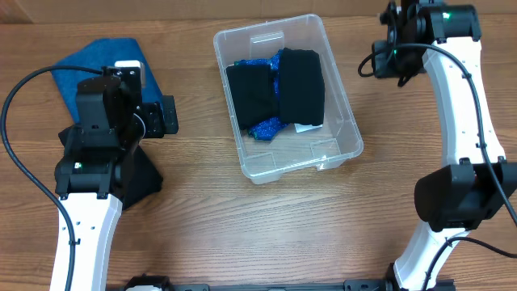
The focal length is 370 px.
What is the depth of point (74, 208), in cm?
43.8
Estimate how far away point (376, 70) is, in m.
0.697
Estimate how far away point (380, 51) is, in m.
0.701
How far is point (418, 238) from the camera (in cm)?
59.6
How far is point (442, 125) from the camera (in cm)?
51.6
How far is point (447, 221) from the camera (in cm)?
51.5
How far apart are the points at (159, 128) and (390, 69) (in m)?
0.439
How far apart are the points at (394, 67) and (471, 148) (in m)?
0.270
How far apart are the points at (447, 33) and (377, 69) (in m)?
0.190
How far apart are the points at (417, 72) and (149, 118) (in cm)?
49.9
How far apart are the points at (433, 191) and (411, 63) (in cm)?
26.3
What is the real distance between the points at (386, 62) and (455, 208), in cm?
32.0
